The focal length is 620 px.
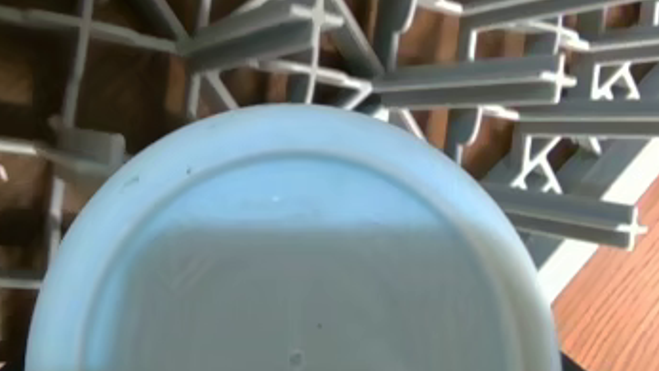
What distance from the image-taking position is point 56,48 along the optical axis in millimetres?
185

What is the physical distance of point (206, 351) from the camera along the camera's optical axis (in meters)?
0.069

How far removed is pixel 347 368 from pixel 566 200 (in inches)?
6.15

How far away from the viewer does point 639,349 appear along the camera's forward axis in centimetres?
35.1

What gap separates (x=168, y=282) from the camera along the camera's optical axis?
6.9cm

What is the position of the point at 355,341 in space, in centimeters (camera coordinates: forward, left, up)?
(7.2, -0.3, -1.8)

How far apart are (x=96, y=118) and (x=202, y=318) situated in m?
0.143

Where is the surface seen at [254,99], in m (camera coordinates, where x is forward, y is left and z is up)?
(0.214, 0.027, 0.030)

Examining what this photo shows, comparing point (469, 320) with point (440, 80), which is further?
point (440, 80)

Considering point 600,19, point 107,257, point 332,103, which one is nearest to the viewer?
point 107,257

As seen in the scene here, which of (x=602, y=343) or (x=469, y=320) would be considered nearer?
(x=469, y=320)

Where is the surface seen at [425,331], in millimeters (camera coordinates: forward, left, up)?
(73, -11, -17)

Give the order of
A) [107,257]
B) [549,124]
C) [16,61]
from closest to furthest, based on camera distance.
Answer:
[107,257] → [16,61] → [549,124]

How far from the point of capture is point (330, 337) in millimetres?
71

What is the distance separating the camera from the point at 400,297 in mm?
73

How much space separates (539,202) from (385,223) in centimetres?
15.4

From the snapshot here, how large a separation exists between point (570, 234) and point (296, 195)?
15.5cm

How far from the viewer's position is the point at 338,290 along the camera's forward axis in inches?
2.84

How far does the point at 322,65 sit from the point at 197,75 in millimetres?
51

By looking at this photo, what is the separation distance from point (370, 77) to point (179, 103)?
2.81 inches

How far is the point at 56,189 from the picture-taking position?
0.587ft

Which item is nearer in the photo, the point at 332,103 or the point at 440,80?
the point at 440,80

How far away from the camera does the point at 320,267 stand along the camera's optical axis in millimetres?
72
